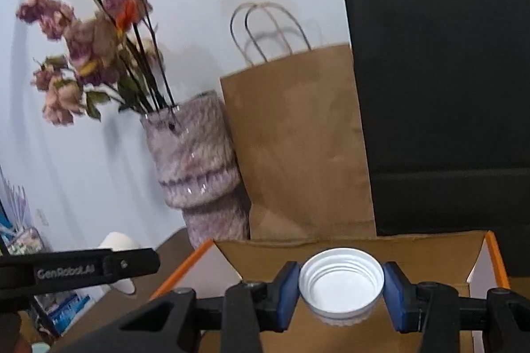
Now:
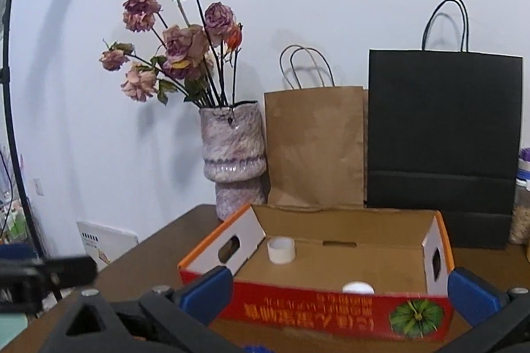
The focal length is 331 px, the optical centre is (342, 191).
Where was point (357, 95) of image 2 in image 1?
[342, 57]
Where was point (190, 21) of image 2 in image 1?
hidden
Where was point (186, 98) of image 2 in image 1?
[122, 107]
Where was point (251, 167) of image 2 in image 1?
[214, 184]
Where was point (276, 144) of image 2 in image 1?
[245, 146]
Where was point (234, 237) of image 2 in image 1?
hidden
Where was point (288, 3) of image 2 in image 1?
out of view
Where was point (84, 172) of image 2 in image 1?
[73, 199]
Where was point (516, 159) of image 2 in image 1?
out of view
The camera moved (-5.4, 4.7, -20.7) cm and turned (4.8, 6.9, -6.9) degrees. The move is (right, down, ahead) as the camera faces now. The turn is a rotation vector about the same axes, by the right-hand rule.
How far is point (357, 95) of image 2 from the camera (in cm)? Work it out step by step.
In image 1: (342, 57)
Lens distortion: too large to triangulate
Estimated depth: about 57.7 cm
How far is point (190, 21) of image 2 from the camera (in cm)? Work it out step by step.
In image 1: hidden, so can't triangulate
Estimated depth: about 65.4 cm
